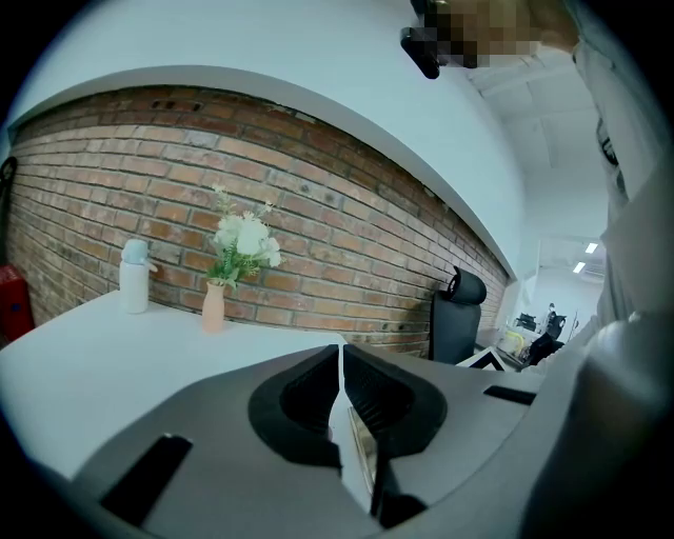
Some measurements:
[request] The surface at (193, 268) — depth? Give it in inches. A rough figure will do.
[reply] 14in
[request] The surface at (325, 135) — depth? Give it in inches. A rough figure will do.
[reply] 17in
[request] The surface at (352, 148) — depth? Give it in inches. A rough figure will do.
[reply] 19in
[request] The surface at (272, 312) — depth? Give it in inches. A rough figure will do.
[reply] 18in
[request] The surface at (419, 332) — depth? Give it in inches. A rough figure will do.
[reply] 30in
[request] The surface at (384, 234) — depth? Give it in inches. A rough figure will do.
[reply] 23in
